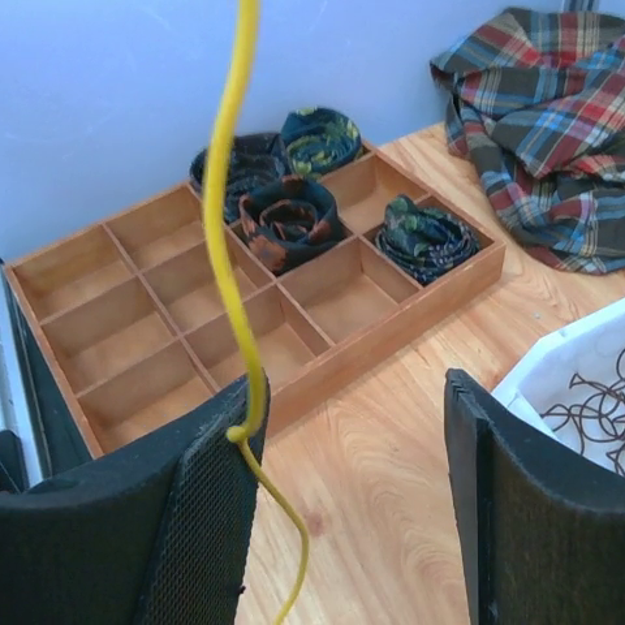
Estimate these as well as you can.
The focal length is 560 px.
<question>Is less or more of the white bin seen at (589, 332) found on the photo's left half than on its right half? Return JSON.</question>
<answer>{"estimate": "less"}</answer>
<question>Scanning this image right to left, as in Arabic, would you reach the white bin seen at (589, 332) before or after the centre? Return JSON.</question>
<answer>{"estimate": "before"}</answer>
